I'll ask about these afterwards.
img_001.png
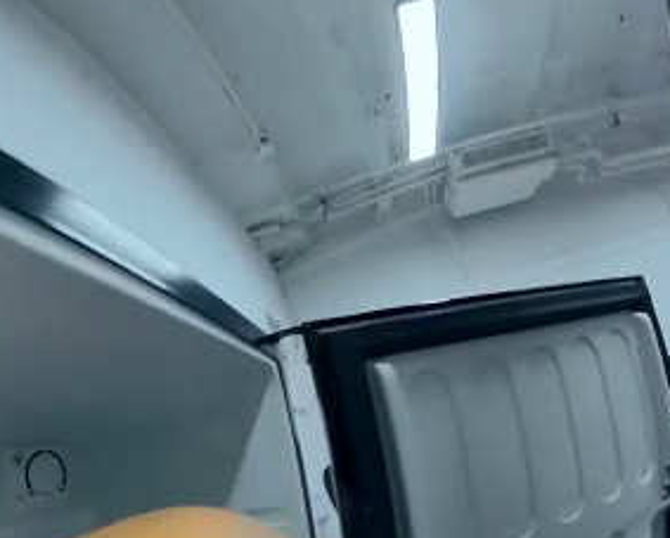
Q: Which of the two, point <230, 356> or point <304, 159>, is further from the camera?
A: point <304, 159>
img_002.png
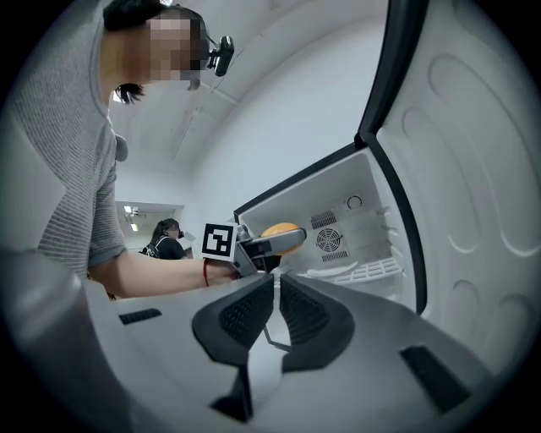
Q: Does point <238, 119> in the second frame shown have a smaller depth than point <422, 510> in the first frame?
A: nope
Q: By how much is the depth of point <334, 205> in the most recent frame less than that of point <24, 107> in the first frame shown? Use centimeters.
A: 44.3
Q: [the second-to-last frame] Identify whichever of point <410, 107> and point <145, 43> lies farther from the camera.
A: point <410, 107>
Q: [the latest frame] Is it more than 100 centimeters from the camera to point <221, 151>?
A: yep
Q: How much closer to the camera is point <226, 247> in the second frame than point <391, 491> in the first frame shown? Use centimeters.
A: 3.6
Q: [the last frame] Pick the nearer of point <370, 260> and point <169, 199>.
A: point <370, 260>
